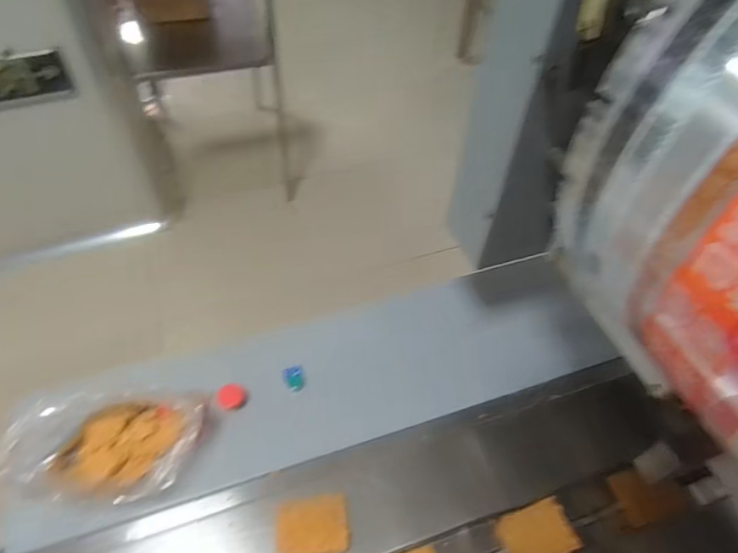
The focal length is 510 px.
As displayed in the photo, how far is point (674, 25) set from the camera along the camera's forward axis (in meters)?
0.212

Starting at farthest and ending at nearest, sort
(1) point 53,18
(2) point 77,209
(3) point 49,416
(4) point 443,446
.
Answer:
1. (2) point 77,209
2. (1) point 53,18
3. (4) point 443,446
4. (3) point 49,416

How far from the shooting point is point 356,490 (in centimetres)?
121.1

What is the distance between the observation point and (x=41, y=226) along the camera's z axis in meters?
1.903

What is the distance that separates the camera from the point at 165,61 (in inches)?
73.23

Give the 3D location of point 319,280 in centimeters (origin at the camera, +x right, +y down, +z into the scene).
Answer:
(-21.9, 1.7, 222.0)

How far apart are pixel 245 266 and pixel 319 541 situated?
1725mm

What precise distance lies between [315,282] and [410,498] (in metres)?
1.179

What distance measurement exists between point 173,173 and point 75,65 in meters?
0.821

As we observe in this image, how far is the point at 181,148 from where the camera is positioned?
272.8cm

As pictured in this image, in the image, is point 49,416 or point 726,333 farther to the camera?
point 49,416

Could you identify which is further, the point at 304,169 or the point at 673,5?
the point at 304,169

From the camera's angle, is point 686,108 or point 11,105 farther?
point 11,105

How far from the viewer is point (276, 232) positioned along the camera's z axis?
7.284 feet

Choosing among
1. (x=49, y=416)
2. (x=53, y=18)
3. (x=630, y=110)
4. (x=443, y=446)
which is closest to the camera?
(x=630, y=110)

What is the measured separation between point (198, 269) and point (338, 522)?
1724 mm

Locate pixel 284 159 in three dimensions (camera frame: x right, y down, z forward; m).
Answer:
(-0.356, -0.490, 2.130)

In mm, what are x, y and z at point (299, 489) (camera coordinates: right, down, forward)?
(-164, 506, 1192)

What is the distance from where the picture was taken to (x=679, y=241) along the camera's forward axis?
220 mm

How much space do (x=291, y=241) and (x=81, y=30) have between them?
1.049 meters

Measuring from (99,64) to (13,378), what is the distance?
1199 millimetres

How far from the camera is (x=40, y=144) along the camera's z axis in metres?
1.770

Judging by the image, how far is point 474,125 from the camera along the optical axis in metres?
0.618
